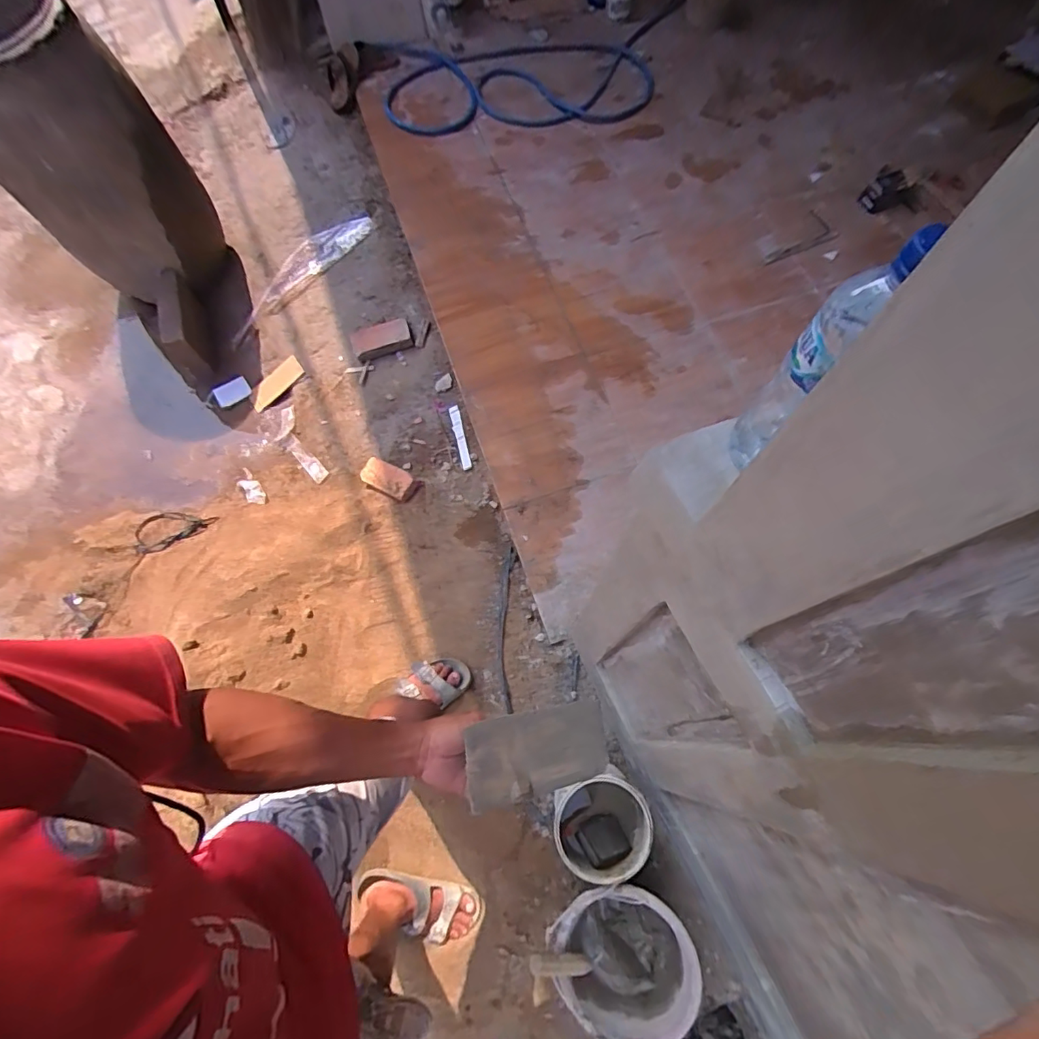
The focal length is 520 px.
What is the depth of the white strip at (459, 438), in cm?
149.4
